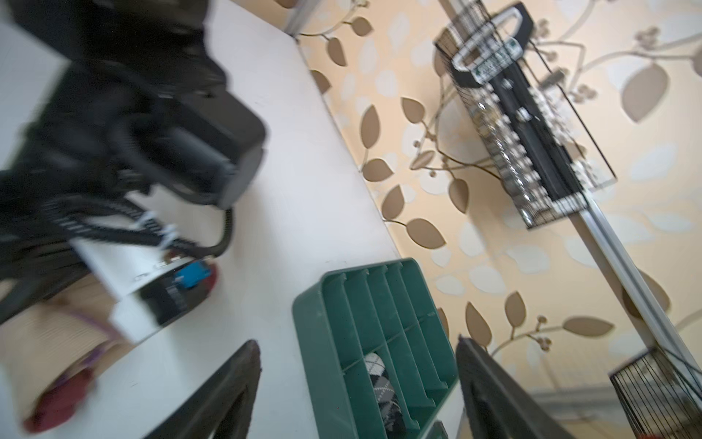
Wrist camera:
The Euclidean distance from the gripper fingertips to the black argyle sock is 0.319 meters.
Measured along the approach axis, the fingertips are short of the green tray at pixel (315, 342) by 0.161 meters.
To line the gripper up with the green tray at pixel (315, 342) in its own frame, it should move 0.056 meters to the left and 0.206 meters down.
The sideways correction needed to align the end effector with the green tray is 0.056 meters to the left.
